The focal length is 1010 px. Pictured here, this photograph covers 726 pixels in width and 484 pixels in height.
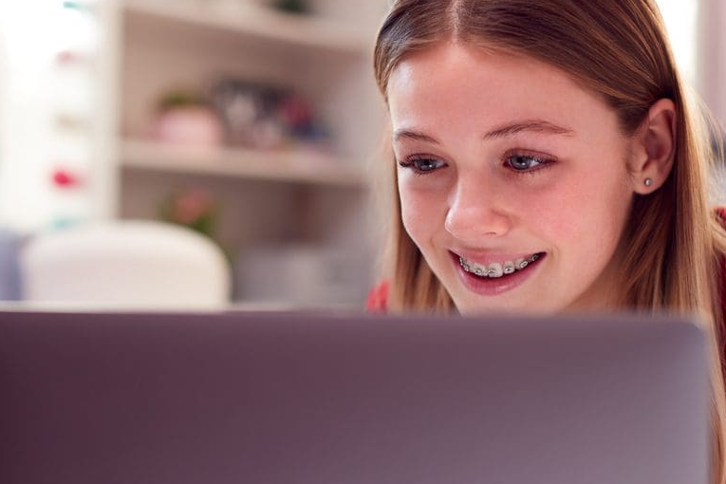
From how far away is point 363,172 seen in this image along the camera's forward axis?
3.59 meters

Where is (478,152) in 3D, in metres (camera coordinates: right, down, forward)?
(0.10, -0.07, 0.84)

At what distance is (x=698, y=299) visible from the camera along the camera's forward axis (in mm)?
898

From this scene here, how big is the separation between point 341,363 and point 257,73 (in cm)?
324

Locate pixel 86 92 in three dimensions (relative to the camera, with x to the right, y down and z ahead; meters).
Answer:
(-0.84, -0.46, 3.08)

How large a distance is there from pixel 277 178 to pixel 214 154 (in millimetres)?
497

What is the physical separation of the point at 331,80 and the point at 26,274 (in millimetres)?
2107

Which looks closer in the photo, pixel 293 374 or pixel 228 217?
pixel 293 374

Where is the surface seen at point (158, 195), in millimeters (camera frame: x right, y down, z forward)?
(-687, -155, 3395)

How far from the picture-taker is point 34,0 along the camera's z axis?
2993mm

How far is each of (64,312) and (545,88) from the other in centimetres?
46

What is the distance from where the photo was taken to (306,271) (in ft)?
10.6

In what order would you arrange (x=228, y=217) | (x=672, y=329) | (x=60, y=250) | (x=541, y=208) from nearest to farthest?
(x=672, y=329), (x=541, y=208), (x=60, y=250), (x=228, y=217)

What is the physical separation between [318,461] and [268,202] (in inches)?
127

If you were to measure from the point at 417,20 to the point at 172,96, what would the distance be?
2.41 meters

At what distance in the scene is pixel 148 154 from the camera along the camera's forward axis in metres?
3.09

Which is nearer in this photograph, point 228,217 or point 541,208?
point 541,208

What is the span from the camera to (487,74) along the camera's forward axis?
85 cm

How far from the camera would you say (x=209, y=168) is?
128 inches

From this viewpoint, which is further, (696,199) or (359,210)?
(359,210)

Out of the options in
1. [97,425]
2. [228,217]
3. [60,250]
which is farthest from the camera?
[228,217]

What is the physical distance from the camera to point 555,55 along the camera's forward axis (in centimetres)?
85

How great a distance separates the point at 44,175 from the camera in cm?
303
